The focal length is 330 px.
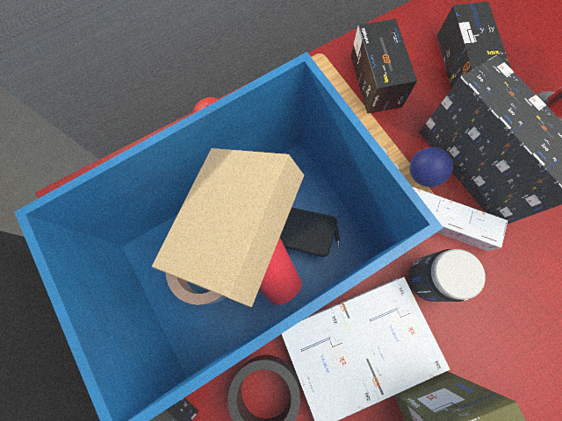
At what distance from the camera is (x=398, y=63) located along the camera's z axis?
0.564 m

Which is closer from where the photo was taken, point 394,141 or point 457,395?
point 457,395

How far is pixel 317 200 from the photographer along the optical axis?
585 mm

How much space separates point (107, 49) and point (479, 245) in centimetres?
87.7

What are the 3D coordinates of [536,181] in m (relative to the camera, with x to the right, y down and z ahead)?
(0.341, -0.038, 0.446)

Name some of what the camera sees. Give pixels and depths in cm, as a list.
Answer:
- book (363, 351): 49.0 cm
- box (500, 142): 46.5 cm

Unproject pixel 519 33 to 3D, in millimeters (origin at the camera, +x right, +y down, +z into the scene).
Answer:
(475, -353, 667)

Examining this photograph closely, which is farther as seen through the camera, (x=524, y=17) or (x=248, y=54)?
(x=248, y=54)

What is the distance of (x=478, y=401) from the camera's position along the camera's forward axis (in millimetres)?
379

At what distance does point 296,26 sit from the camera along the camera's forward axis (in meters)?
1.037

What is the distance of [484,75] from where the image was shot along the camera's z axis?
463 mm

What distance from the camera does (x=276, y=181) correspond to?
0.348 meters

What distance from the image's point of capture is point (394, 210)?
0.406 meters

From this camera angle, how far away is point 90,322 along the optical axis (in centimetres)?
36.4

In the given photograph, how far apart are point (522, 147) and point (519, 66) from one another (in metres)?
0.323

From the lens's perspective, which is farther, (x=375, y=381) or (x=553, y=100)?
(x=553, y=100)

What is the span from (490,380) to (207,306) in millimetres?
448

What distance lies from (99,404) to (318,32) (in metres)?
1.152
